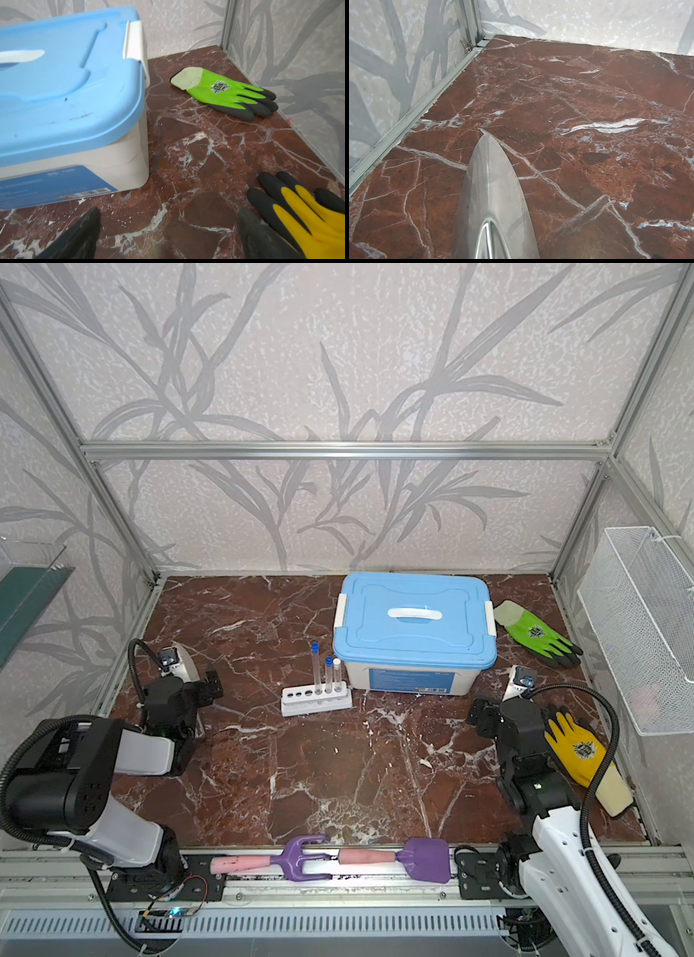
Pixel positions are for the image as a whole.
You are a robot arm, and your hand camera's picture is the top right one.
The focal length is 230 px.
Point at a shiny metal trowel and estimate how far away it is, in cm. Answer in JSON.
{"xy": [491, 218], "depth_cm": 16.4}
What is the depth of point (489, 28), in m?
0.47
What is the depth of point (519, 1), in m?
0.42
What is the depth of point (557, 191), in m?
0.20
